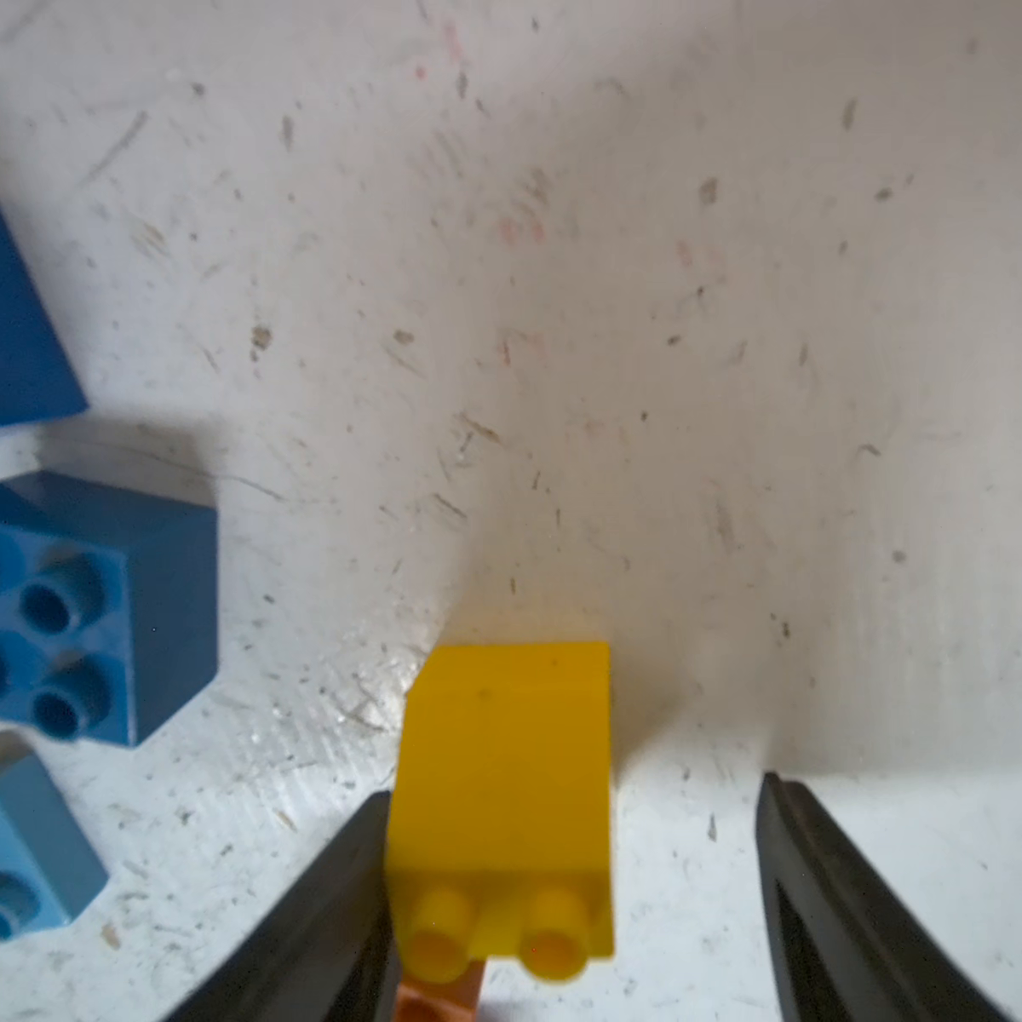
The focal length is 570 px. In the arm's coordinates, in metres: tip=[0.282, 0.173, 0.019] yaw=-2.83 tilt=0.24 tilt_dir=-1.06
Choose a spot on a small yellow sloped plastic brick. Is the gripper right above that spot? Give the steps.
Small yellow sloped plastic brick: pixel (507, 798)
Where the gripper would land: (581, 826)
Gap right in the image ≈ -0.009 m
Gap up in the image ≈ 0.019 m
Image right, in the arm's axes = (cos(yaw), sin(yaw)) = (cos(-2.83), sin(-2.83)) = (-0.952, -0.307)
Image up, in the arm's axes = (-sin(yaw), cos(yaw)) = (0.307, -0.952)
Move = gap right × image right + gap up × image up = -0.009 × (-0.952, -0.307) + 0.019 × (0.307, -0.952) = (0.014, -0.015) m
Goal = tip + move = (0.282, 0.173) + (0.014, -0.015) = (0.296, 0.158) m
Length of the move = √(0.014² + (-0.015)²) = 0.021 m
Lined up (within 0.02 m)? 0.021 ≥ 0.02, so no
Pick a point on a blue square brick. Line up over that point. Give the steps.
Blue square brick: pixel (64, 611)
Where the gripper would land: (581, 826)
Gap right in the image ≈ -0.075 m
Gap up in the image ≈ 0.038 m
Image right, in the arm's axes = (cos(yaw), sin(yaw)) = (cos(-2.83), sin(-2.83)) = (-0.952, -0.307)
Image up, in the arm's axes = (-sin(yaw), cos(yaw)) = (0.307, -0.952)
Move = gap right × image right + gap up × image up = -0.075 × (-0.952, -0.307) + 0.038 × (0.307, -0.952) = (0.083, -0.013) m
Goal = tip + move = (0.282, 0.173) + (0.083, -0.013) = (0.365, 0.160) m
Length of the move = √(0.083² + (-0.013)²) = 0.084 m
Lined up before the move (within 0.02 m)? 0.084 ≥ 0.02, so no
